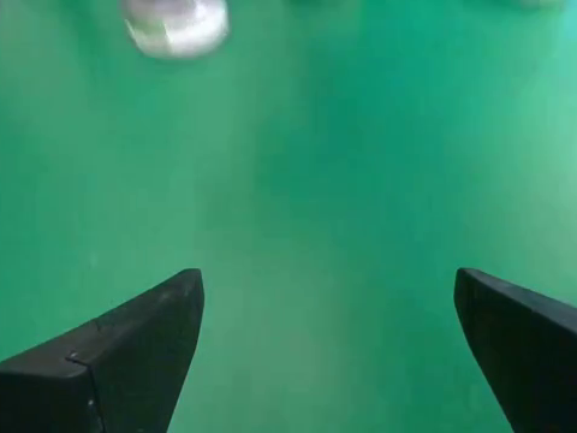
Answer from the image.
What is the distance between the camera and the spot at pixel column 230, row 126? Measure in mm. Return JSON.
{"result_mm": 273}
What is the distance between the camera and the spot at pixel column 31, row 105? Measure in mm. Return JSON.
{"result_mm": 295}
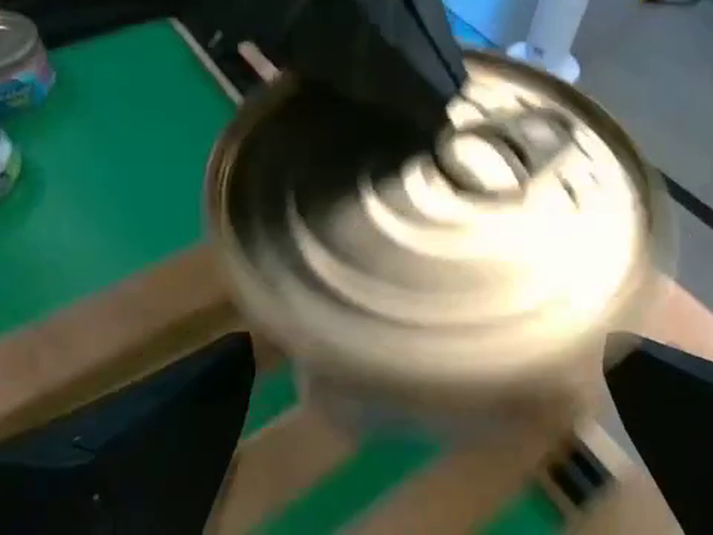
What is the distance between the camera and the spot at pixel column 670, row 364? Measure in mm. Return JSON.
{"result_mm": 82}
What is the distance between the camera and the spot at pixel column 663, row 445? Measure in mm. Return JSON.
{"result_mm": 83}
